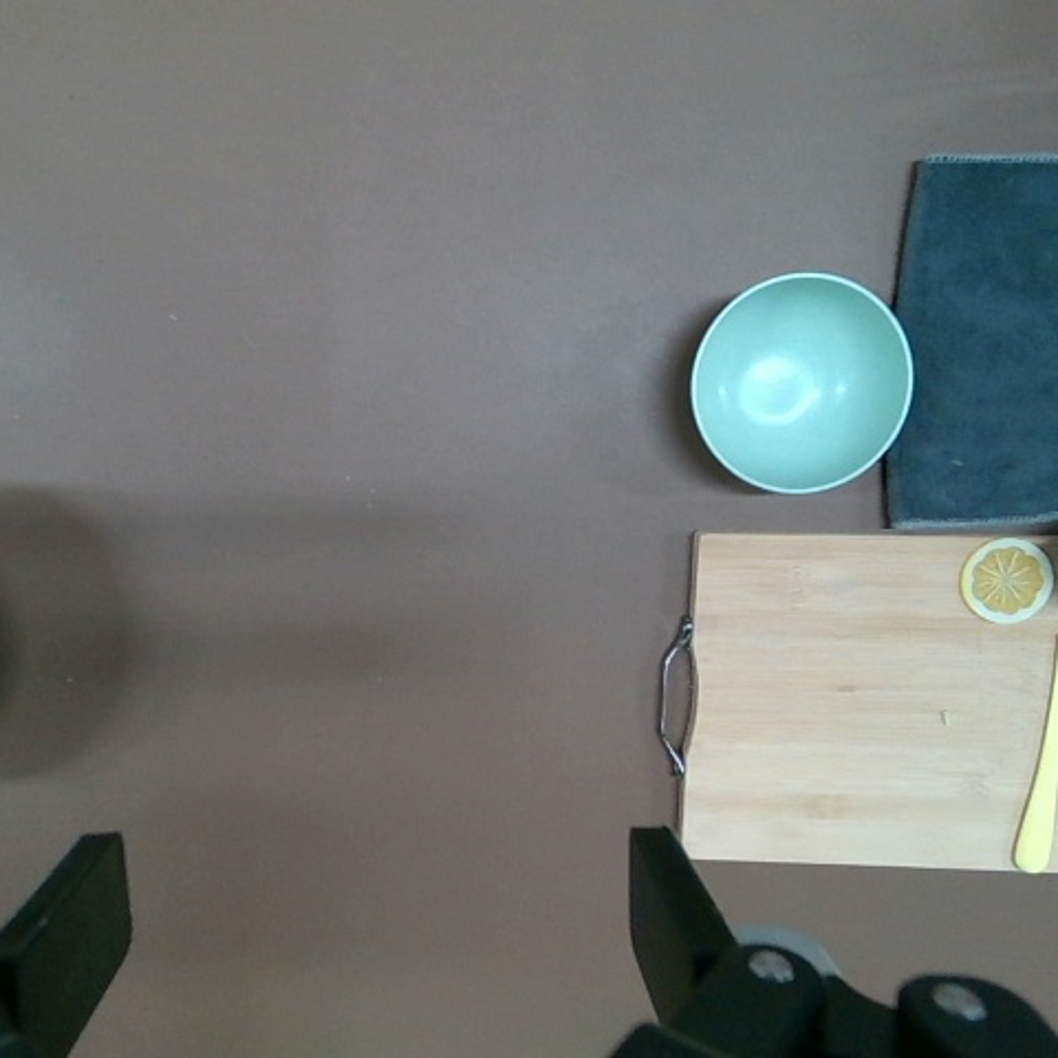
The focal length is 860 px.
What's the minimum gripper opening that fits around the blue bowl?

approx. 13.1 cm

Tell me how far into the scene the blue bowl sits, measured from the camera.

approx. 55.9 cm

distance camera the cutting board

approx. 58.7 cm

